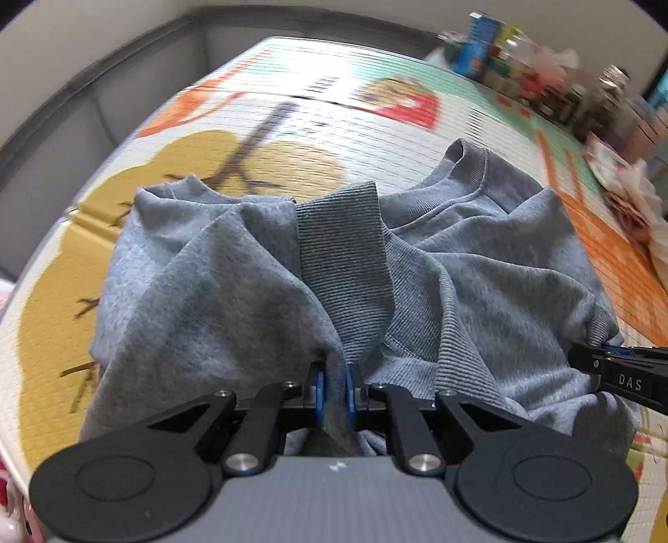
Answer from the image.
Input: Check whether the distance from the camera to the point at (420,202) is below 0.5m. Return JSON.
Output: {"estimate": true}
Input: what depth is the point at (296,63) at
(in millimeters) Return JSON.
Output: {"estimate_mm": 452}
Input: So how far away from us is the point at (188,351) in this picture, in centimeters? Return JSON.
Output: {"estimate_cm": 13.1}
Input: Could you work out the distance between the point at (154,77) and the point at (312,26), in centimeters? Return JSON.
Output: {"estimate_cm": 81.3}
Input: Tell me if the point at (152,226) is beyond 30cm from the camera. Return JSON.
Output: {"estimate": false}
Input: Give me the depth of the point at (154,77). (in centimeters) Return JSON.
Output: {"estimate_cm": 108.1}
